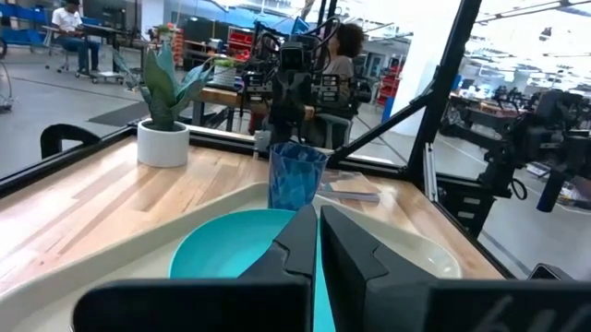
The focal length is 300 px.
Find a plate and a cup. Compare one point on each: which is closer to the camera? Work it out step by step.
Plate: pixel (222, 247), depth ≈ 35.6 cm
Cup: pixel (295, 175), depth ≈ 44.2 cm
Depths: 35.6 < 44.2
Closer: plate
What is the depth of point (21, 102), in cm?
350.6
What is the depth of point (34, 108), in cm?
342.7
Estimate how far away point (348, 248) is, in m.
0.072
